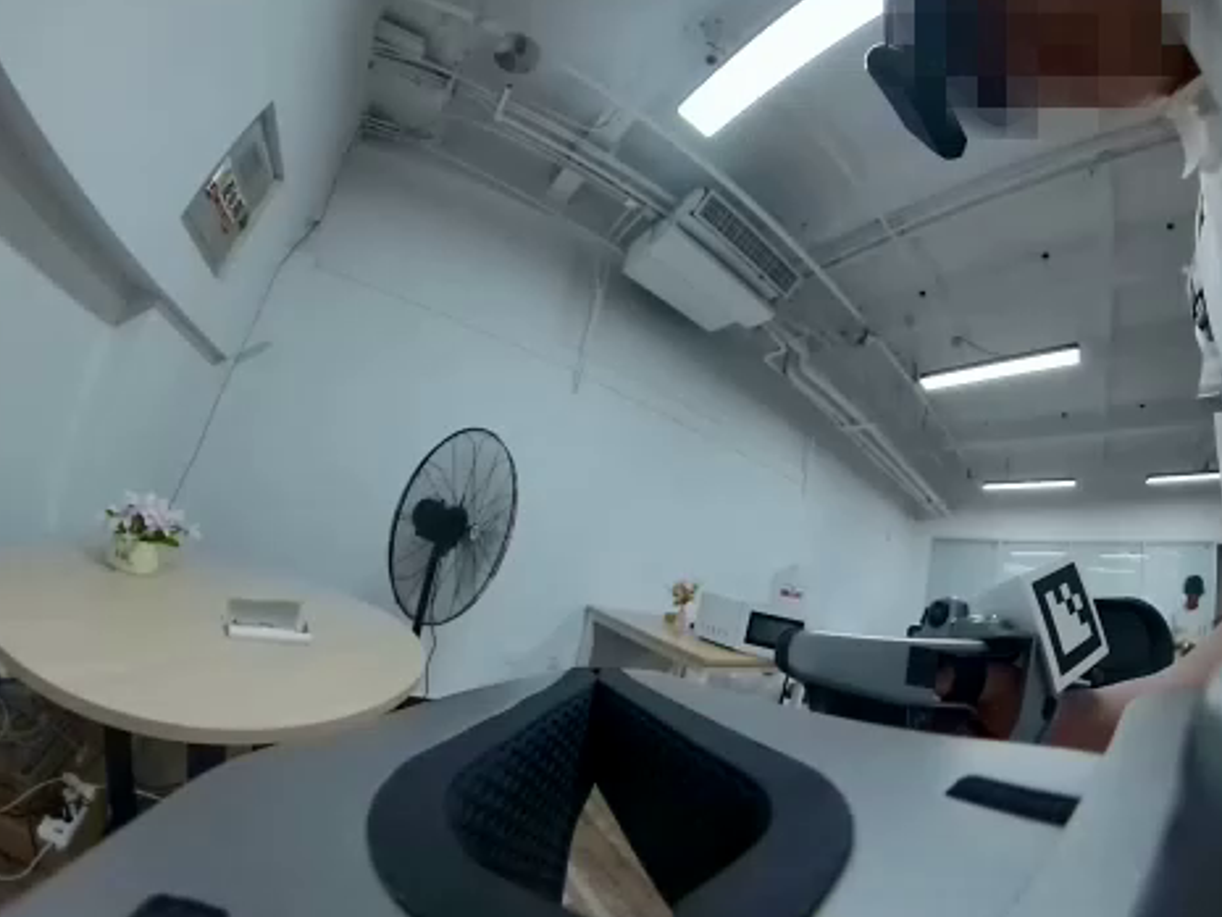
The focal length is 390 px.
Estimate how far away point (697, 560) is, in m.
2.986
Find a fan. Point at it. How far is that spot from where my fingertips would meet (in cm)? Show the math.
Where the fingertips would meet: at (614, 650), depth ≈ 11.0 cm
Fan: at (450, 526), depth ≈ 153.1 cm
Ahead = object depth - fingertip depth = 153.1 - 11.0 = 142.1 cm
Right of the fingertips ≈ -55.6 cm
Down from the fingertips ≈ 18.0 cm
Distance = √(ahead² + right² + down²) = √(142.1² + (-55.6)² + 18.0²) = 153.6 cm
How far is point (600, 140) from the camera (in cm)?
191.0
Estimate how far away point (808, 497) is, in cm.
378.4
